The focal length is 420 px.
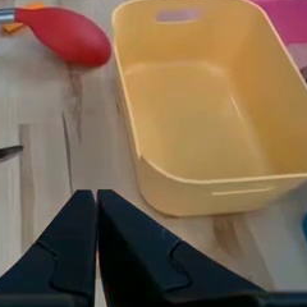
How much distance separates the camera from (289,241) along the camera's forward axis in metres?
0.368

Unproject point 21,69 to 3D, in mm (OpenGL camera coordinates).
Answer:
(-141, 90, -425)

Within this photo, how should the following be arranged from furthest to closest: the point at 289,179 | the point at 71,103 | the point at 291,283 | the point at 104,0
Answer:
the point at 104,0, the point at 71,103, the point at 291,283, the point at 289,179

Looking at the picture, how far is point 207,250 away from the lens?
0.350m

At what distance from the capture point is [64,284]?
6.0cm

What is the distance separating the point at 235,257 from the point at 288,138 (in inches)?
4.35

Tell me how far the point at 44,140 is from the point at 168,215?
0.428 feet

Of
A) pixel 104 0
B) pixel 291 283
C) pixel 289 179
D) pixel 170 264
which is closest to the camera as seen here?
pixel 170 264

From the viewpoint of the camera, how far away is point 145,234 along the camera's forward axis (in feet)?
0.261

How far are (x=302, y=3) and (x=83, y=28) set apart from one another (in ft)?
0.745

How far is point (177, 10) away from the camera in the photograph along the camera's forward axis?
420 mm

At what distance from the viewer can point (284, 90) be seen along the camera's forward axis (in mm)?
384

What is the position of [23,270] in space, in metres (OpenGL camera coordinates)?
(-0.020, -0.018, -0.062)

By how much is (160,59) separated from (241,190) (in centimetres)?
19.1

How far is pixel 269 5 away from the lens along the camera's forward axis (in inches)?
17.87

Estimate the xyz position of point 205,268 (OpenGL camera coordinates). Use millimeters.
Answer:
(8, -18, -69)

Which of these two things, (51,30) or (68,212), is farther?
(51,30)

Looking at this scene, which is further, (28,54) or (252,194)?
(28,54)

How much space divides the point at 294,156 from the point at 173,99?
126 mm

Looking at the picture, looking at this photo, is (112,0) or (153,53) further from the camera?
(112,0)

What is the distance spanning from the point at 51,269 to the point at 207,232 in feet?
0.997

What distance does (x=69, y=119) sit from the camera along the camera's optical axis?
39.8 centimetres

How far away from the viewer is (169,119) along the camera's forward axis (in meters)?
0.418
